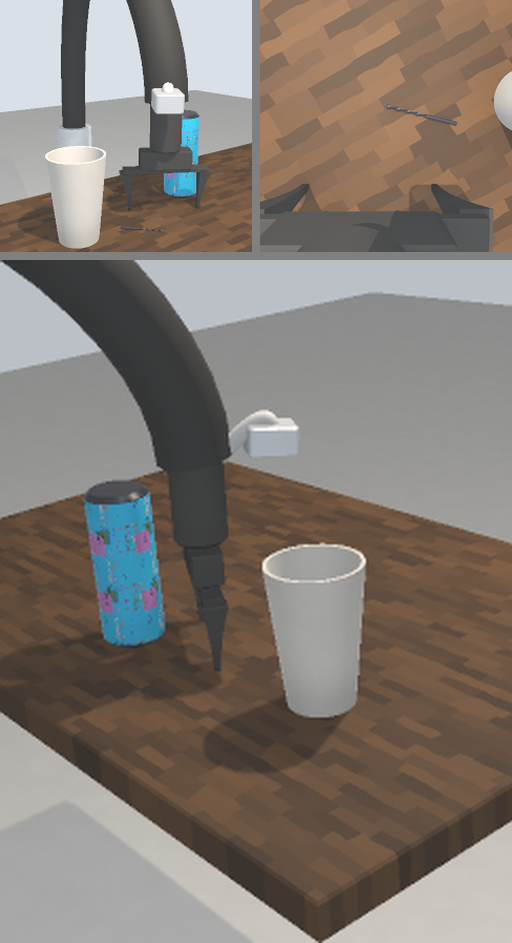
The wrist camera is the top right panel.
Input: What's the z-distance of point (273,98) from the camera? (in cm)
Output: 15.7 centimeters
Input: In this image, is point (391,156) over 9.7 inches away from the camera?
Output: no
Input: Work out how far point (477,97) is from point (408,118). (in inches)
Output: 2.2 inches
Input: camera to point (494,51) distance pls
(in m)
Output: 0.157 meters
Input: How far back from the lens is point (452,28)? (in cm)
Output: 15.5 centimeters
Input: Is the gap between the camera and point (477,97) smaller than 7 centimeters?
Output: no
